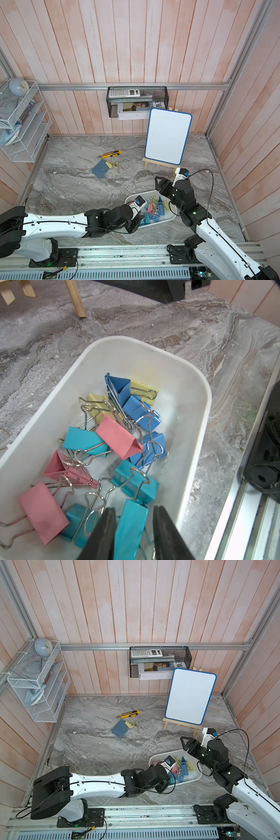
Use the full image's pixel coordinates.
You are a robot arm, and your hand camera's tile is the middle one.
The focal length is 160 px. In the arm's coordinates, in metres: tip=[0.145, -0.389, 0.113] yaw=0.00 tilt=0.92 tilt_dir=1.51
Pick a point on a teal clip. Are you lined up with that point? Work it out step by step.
Teal clip: at (129, 524)
Going straight down, the gripper lands at: (129, 508)
Offset right in the image: about 0.001 m
Offset up in the image: about -0.011 m
Image right, in the arm's axes = (cos(yaw), sin(yaw)) = (cos(0.00), sin(0.00)) = (1.000, 0.000)
Image up, in the arm's axes = (-sin(yaw), cos(yaw)) = (0.000, 1.000)
Move = offset right * image right + offset up * image up = 0.001 * (1.000, 0.000) + (-0.011) * (0.000, 1.000) = (0.001, -0.011) m
Target = tip + move = (0.145, -0.389) + (0.001, -0.011) = (0.146, -0.400) m
Distance to move = sqrt(0.001^2 + (-0.011)^2) = 0.011 m
Lined up (within 0.02 m)? 0.011 < 0.02, so yes
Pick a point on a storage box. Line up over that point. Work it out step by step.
Storage box: at (132, 345)
Going straight down, the gripper lands at: (129, 508)
Offset right in the image: about 0.001 m
Offset up in the image: about 0.185 m
Image right, in the arm's axes = (cos(yaw), sin(yaw)) = (cos(0.00), sin(0.00)) = (1.000, 0.000)
Image up, in the arm's axes = (-sin(yaw), cos(yaw)) = (0.000, 1.000)
Move = offset right * image right + offset up * image up = 0.001 * (1.000, 0.000) + 0.185 * (0.000, 1.000) = (0.001, 0.185) m
Target = tip + move = (0.145, -0.389) + (0.001, 0.185) = (0.146, -0.204) m
Distance to move = sqrt(0.001^2 + 0.185^2) = 0.185 m
Lined up already (within 0.02 m)? 0.185 >= 0.02, so no
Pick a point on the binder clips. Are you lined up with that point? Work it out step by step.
Binder clips: at (119, 437)
Going straight down, the gripper lands at: (129, 508)
Offset right in the image: about -0.012 m
Offset up in the image: about 0.064 m
Image right, in the arm's axes = (cos(yaw), sin(yaw)) = (cos(0.00), sin(0.00)) = (1.000, 0.000)
Image up, in the arm's axes = (-sin(yaw), cos(yaw)) = (0.000, 1.000)
Move = offset right * image right + offset up * image up = -0.012 * (1.000, 0.000) + 0.064 * (0.000, 1.000) = (-0.012, 0.064) m
Target = tip + move = (0.145, -0.389) + (-0.012, 0.064) = (0.133, -0.325) m
Distance to move = sqrt((-0.012)^2 + 0.064^2) = 0.065 m
Lined up (within 0.02 m)? 0.065 >= 0.02, so no
